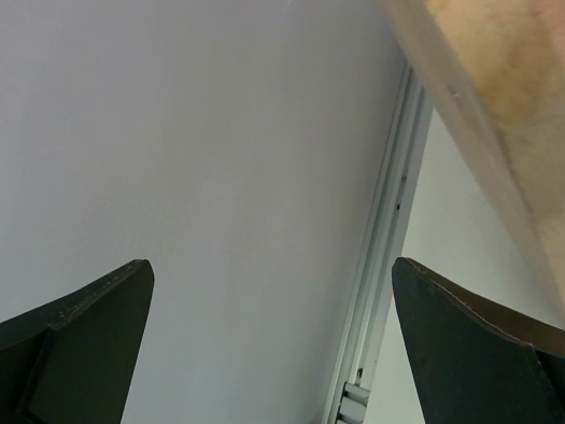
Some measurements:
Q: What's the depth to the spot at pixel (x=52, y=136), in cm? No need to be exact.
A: about 29 centimeters
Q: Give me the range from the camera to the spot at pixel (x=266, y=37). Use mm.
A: about 445 millimeters
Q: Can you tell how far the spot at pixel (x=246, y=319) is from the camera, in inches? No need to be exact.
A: about 18 inches
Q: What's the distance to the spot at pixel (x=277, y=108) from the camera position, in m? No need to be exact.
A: about 0.47 meters
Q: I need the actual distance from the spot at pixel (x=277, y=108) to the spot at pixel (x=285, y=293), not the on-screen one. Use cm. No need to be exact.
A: about 22 centimeters
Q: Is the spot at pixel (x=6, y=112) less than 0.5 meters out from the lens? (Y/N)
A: Y
